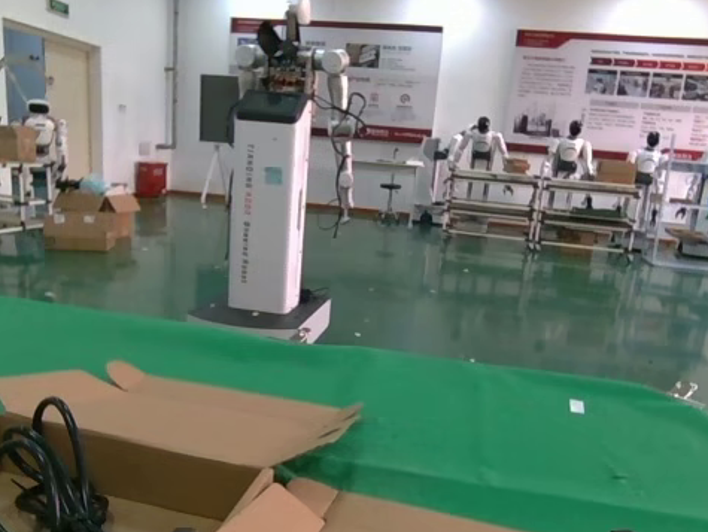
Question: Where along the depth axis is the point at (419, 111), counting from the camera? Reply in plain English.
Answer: Around 6.61 m.

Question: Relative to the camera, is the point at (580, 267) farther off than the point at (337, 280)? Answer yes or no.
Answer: Yes

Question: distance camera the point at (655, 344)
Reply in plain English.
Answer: Estimated at 3.42 m.

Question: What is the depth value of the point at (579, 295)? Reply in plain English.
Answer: 4.41 m, roughly.

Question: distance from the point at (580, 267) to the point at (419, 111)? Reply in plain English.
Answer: Somewhere around 2.56 m.

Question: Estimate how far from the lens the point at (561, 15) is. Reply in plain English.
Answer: 6.22 m.

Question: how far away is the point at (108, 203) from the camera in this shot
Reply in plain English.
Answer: It's about 5.09 m away.

